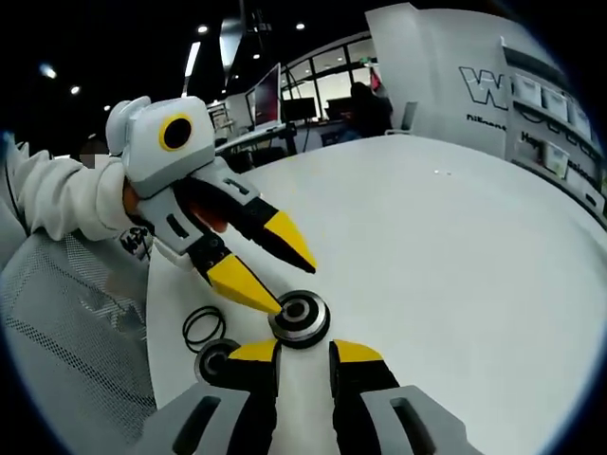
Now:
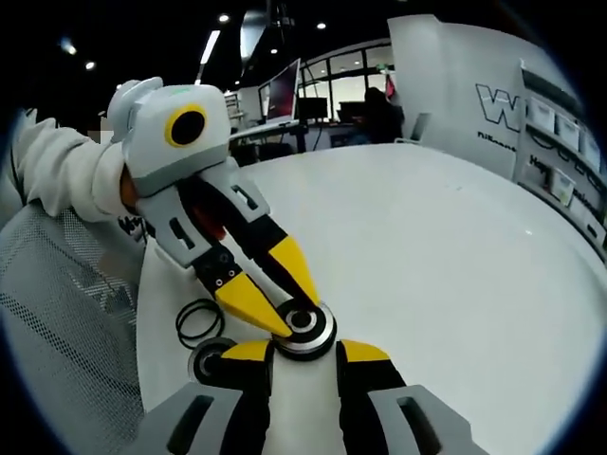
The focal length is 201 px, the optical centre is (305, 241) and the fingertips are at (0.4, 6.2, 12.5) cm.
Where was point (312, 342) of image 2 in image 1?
[306, 330]
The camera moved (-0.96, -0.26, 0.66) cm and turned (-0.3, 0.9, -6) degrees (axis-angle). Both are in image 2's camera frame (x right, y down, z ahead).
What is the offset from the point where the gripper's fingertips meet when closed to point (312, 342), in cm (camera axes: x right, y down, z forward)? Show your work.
In image 1: (306, 330)
Lens distortion: small
Corrected for the turn = (306, 330) rotated by (0.3, -0.9, 6) degrees = (294, 328)
Disparity in x = 294 - 312 = -18 px
Pixels from centre = 294 - 305 = -11 px
Depth = (focal length * move right - pixels from centre * move ahead) / disparity = (201 * (-0.96) - (-11) * 0.66) / (-18) = (-192.96 - (-7.26)) / (-18) = -185.7 / (-18) = 10.3 cm
Right of the camera ≈ 0.4 cm
Down from the camera ≈ 5.7 cm
From the fingertips = (right, down, depth) - fingertips = (0.4, 5.7, 10.3) - (0.4, 6.2, 12.5) = (0.0, -0.5, -2.2) cm
Between the fingers? yes
